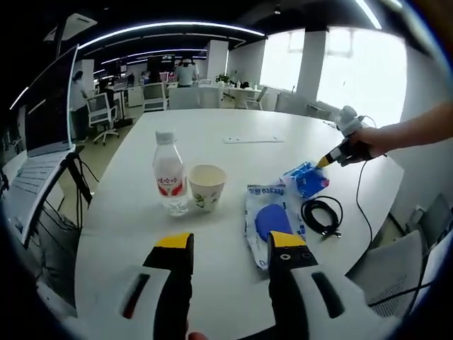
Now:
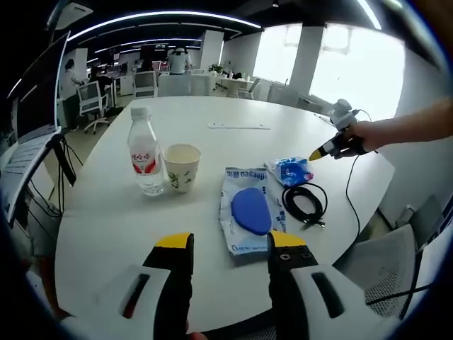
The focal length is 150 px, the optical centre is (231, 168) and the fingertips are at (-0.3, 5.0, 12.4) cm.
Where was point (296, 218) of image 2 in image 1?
[315, 231]
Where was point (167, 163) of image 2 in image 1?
[192, 185]
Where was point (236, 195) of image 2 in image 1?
[259, 212]
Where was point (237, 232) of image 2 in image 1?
[263, 247]
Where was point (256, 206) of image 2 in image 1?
[278, 221]
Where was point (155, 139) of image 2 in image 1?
[181, 163]
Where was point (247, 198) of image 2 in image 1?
[269, 214]
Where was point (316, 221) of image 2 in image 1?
[333, 232]
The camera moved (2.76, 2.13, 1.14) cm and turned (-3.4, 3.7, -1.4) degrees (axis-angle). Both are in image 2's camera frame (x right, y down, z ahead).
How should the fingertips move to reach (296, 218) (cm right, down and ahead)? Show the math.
Same point in image 1: (315, 231)
Lens distortion: too large to triangulate
Depth by eye: about 28.5 cm
Right of the camera: about 14.1 cm
Down from the camera: about 10.6 cm
Offset = (right, down, depth) - fingertips = (14.1, 10.6, 28.5) - (-0.3, 5.0, 12.4) = (14.4, 5.6, 16.1) cm
Would closing now pinch that exact spot? no
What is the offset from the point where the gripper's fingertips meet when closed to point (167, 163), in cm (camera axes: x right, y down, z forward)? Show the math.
Same point in image 1: (192, 185)
Lens distortion: too large to triangulate
Depth by eye: about 24.6 cm
Right of the camera: about -11.2 cm
Down from the camera: about -0.8 cm
Offset = (right, down, depth) - fingertips = (-11.2, -0.8, 24.6) - (-0.3, 5.0, 12.4) = (-10.9, -5.8, 12.2) cm
Would closing now pinch that exact spot? no
